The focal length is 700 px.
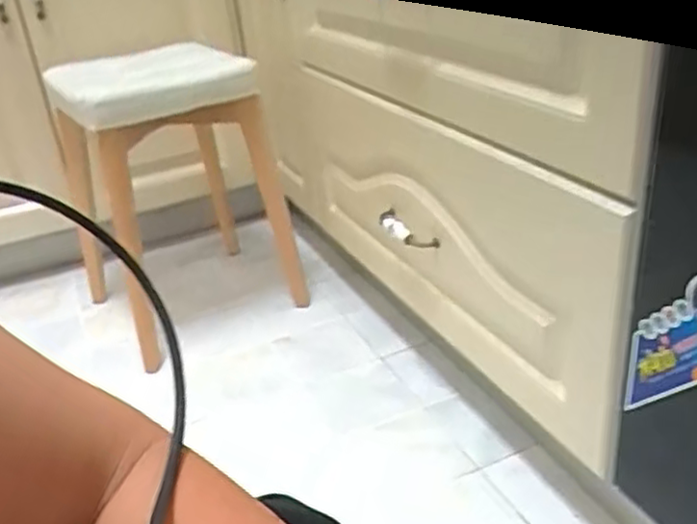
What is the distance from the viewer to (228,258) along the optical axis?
1.665 m

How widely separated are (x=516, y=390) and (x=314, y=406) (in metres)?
0.462

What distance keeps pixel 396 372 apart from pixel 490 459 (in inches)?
10.48

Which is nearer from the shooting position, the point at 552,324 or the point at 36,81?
the point at 552,324

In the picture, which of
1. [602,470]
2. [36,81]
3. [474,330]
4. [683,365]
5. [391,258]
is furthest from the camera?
[36,81]

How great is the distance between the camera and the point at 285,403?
4.143 feet

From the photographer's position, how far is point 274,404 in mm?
1269

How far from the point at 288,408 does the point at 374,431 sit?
203 millimetres

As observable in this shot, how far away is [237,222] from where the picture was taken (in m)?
1.775

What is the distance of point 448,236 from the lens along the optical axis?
940 mm

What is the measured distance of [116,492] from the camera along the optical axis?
0.259m

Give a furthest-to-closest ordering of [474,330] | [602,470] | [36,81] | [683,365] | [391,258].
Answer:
[36,81]
[391,258]
[474,330]
[602,470]
[683,365]

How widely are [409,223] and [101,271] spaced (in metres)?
0.784

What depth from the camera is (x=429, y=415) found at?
3.610 feet

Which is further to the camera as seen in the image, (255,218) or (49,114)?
(255,218)

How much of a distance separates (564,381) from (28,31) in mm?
1200

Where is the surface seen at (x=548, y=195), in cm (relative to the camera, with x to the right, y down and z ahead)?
(20.7, -6.9, 73.0)

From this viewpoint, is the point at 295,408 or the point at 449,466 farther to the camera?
the point at 295,408

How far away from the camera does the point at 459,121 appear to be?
863 mm

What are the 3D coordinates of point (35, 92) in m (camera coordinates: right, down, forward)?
(-0.630, -0.340, 1.417)

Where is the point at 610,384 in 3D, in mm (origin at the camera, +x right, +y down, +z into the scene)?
(278, 130, 748)

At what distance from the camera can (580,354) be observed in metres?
0.776

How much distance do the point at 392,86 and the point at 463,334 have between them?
35.8cm
